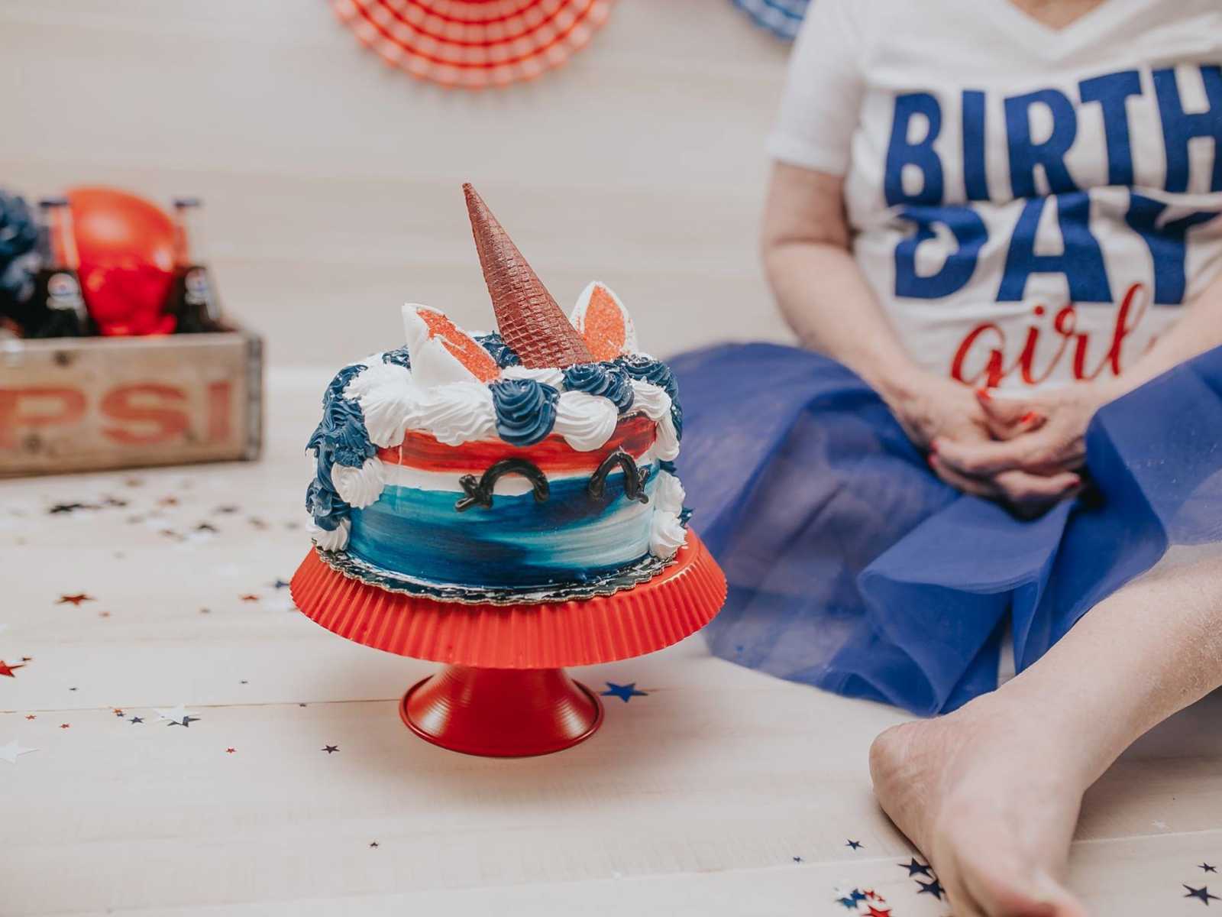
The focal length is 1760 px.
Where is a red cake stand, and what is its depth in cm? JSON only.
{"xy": [511, 649], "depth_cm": 105.4}
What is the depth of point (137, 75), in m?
1.91
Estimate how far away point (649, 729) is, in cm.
117.8
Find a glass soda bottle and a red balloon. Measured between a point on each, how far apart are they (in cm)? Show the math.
Glass soda bottle: pixel (56, 278), depth ~ 158.8 cm
Red balloon: pixel (124, 260), depth ~ 162.9 cm
Difference in the image plane ~ 5.4 cm
Depth difference = 162.9 - 158.8 = 4.1 cm
Straight-line distance = sqrt(difference in the image plane**2 + depth difference**2) = sqrt(5.4**2 + 4.1**2) = 6.8 cm
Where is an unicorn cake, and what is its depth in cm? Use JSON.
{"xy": [504, 449], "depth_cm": 104.2}
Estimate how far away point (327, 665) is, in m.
1.25
